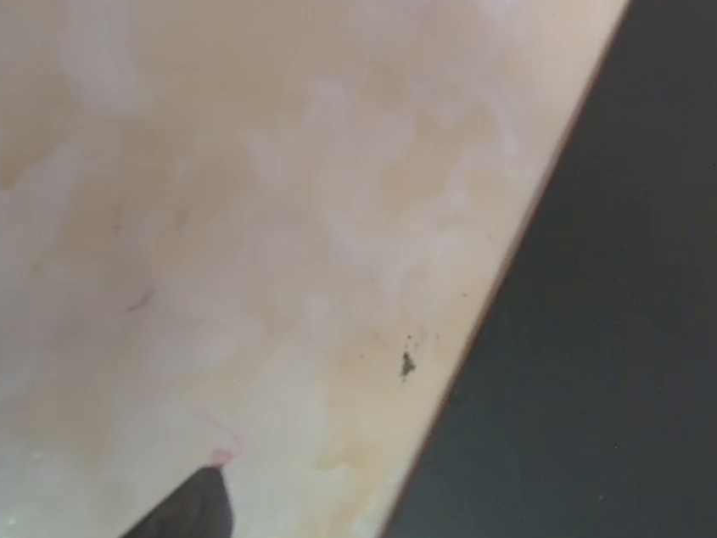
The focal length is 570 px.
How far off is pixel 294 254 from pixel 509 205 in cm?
5.7

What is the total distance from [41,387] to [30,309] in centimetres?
1.4

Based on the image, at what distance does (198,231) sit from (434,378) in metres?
0.066

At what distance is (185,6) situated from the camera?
13.1 cm

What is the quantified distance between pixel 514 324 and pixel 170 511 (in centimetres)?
9.0

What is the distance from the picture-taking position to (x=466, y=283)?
152 millimetres

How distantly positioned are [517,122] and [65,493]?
12.6 centimetres

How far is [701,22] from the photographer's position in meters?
0.157

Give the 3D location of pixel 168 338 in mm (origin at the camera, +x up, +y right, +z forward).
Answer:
(-12, -38, 139)

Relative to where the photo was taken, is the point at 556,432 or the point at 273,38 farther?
the point at 556,432

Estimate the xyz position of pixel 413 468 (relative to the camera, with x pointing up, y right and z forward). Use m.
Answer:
(-0.047, 0.016, 0.154)

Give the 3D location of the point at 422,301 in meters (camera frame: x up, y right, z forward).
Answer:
(-0.008, 0.017, 0.150)

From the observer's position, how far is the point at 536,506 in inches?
6.35

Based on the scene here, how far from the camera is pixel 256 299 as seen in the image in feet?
0.464

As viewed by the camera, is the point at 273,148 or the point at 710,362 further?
the point at 710,362

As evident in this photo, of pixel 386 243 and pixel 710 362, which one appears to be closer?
pixel 386 243

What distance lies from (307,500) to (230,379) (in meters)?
0.033

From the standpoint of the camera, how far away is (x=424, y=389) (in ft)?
0.502

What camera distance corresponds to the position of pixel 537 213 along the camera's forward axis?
5.98 inches

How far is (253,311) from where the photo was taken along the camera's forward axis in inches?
5.58

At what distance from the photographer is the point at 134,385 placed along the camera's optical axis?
13.9 centimetres
